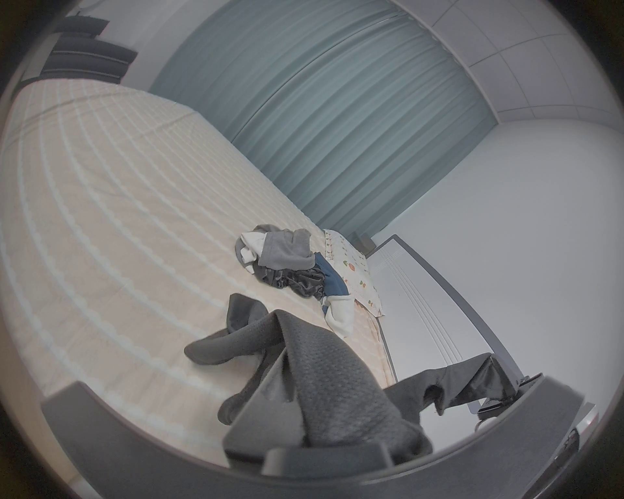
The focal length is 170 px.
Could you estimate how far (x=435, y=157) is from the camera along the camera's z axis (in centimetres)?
134.2

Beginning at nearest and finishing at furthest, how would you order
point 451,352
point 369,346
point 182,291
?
point 182,291, point 451,352, point 369,346

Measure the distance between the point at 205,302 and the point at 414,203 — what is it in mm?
1873

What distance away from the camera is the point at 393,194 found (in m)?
1.545

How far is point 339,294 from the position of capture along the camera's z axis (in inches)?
21.75

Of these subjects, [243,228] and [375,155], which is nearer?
[243,228]

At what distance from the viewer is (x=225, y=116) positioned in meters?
1.295

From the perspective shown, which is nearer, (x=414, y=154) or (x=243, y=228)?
(x=243, y=228)

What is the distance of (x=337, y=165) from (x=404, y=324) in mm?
1387

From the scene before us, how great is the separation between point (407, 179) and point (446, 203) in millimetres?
487

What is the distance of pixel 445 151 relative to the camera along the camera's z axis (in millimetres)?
1297

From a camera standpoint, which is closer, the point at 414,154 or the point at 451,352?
the point at 451,352

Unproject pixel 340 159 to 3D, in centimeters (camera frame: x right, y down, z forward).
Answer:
(26.8, -83.3, 144.3)

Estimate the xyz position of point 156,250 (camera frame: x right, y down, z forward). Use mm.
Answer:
(-297, 4, 251)

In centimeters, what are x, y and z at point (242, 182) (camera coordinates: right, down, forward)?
(-35.4, -34.3, 80.2)

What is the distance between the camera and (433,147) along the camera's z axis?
1.302m

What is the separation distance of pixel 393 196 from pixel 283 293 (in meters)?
1.550

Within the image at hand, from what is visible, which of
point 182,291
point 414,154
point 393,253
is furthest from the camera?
point 414,154

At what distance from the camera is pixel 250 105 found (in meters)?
1.251

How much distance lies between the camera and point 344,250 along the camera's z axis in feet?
3.551

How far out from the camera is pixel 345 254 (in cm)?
100.3

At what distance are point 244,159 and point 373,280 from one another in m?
1.310

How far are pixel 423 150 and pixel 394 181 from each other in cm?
45.5
